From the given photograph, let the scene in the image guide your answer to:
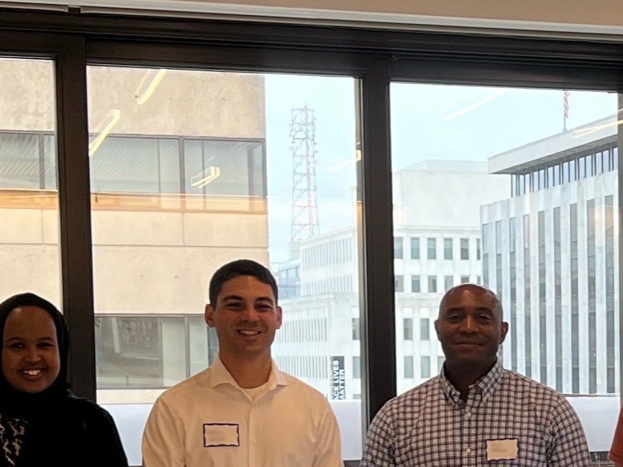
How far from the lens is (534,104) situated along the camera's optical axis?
5.28 meters

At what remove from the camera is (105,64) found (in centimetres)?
507

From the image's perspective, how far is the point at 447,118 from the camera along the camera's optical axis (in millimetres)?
5238

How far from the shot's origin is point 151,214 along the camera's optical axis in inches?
201

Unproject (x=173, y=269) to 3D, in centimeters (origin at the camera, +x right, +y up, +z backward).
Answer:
(-45, -12, -512)

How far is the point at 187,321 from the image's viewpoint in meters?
5.12

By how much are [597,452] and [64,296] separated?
1.98m

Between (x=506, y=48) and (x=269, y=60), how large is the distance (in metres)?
0.82

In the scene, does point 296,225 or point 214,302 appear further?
point 296,225

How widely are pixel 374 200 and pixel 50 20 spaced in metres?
1.19

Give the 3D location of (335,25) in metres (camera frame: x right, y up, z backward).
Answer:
(0.09, 0.71, -5.02)

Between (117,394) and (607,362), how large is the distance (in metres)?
1.74

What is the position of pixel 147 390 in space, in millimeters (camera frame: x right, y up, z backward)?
(-536, -533, -5102)

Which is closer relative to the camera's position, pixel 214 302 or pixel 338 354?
pixel 214 302

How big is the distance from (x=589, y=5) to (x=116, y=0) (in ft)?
5.10

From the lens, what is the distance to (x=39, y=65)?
5.03 metres

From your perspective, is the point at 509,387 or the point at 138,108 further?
the point at 138,108

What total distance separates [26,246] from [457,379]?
5.86 feet

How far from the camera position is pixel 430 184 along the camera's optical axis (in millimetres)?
5216

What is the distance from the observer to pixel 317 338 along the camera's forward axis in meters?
5.17

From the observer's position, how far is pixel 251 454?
12.3 feet
